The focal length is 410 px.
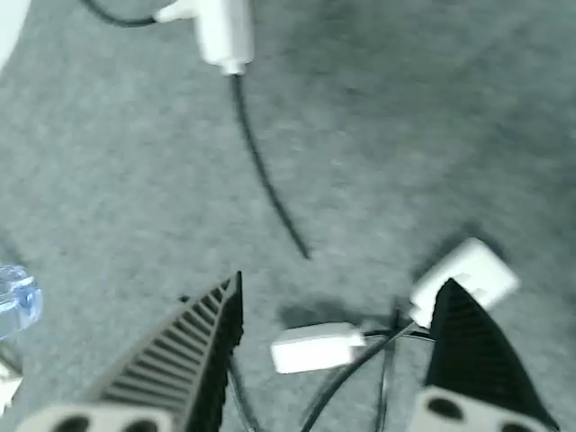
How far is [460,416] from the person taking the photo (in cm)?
7.1

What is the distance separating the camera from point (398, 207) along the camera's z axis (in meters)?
0.255

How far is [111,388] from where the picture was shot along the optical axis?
0.270ft

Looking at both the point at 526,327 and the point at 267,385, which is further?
the point at 267,385

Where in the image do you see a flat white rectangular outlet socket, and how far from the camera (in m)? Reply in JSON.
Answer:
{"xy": [315, 347], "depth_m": 0.258}

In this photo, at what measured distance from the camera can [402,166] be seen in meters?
0.251

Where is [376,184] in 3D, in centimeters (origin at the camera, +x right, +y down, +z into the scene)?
(5.8, -2.0, 25.8)

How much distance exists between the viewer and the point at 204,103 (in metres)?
0.292

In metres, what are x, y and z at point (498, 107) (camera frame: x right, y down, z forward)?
(0.119, -0.061, 0.229)

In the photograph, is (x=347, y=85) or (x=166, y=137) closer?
(x=347, y=85)

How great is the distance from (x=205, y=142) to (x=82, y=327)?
211 mm

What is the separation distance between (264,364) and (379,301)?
104 millimetres

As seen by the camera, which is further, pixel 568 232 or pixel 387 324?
pixel 387 324

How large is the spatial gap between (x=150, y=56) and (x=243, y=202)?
0.128 metres

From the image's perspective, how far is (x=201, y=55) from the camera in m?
0.287

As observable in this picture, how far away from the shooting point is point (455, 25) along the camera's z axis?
23.0cm

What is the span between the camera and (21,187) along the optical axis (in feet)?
1.207

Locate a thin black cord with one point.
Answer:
(265, 180)

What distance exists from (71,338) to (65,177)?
5.85 inches
